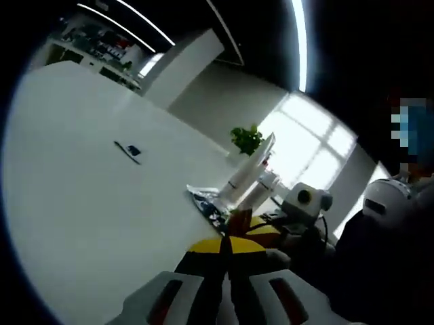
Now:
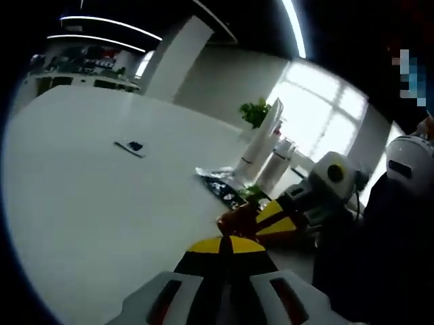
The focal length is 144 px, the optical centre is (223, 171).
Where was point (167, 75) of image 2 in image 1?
[170, 82]
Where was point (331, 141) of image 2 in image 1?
[313, 174]
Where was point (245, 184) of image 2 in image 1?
[228, 206]
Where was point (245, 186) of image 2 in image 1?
[228, 208]
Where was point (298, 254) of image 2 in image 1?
hidden
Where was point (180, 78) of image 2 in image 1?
[180, 88]
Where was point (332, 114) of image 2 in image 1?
[319, 149]
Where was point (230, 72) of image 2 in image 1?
[230, 92]
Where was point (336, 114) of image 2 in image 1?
[322, 150]
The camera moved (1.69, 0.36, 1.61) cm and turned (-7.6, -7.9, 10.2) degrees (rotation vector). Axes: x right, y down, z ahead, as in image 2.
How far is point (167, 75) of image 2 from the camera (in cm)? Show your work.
Same point in image 1: (170, 82)
Lens distortion: too large to triangulate
Depth by eye ≈ 224.1 cm
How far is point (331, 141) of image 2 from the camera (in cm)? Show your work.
Same point in image 1: (313, 174)
Lens distortion: too large to triangulate
Depth by eye ≈ 191.1 cm
